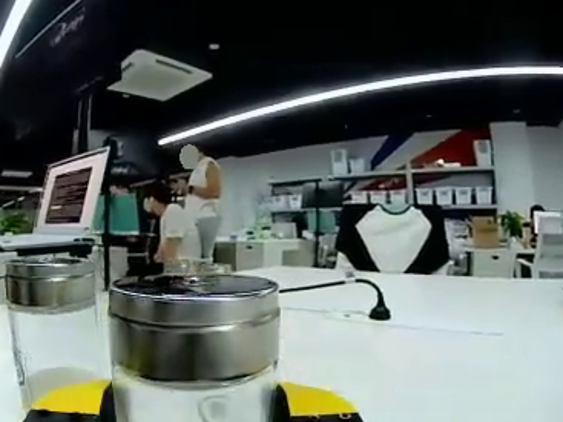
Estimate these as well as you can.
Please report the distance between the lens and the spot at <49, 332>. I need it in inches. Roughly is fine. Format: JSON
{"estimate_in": 5}
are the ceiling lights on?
Yes, a long strip light on the ceiling is lit.
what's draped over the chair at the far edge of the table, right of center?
It's a white garment with black sleeves, like a jacket or shirt.
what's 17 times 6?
17 times 6 is 102.
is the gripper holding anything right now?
It looks like a clear jar with a silver metal lid is between the yellow and black fingers.
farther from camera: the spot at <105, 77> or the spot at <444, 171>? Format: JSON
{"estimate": "spot at <444, 171>"}
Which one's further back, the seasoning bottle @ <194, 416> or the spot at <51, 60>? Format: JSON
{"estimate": "spot at <51, 60>"}
